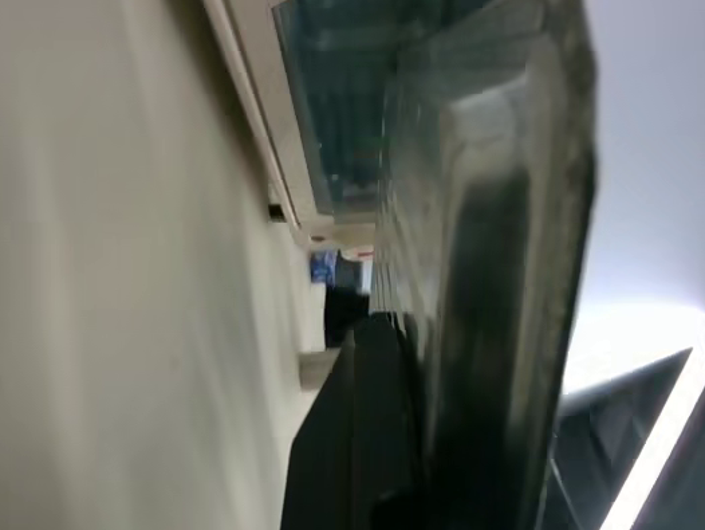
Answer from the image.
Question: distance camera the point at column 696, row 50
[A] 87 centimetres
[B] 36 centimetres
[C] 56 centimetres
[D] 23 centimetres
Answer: A

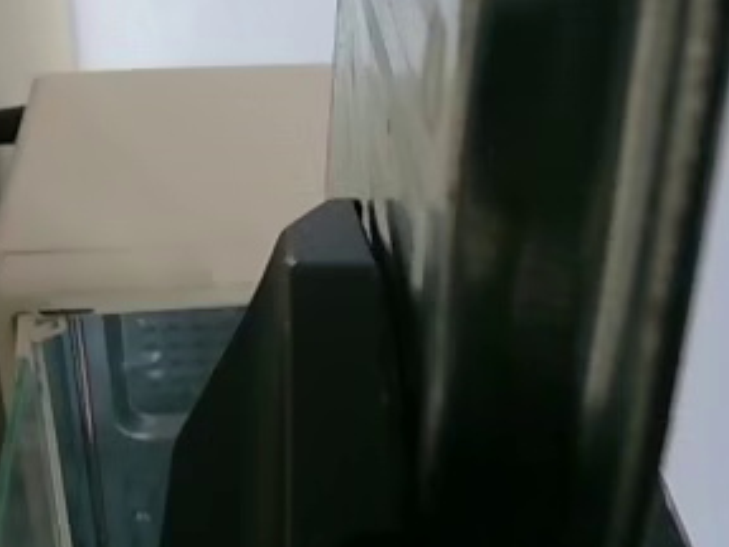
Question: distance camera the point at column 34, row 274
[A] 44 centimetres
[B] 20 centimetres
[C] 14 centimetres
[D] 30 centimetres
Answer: D

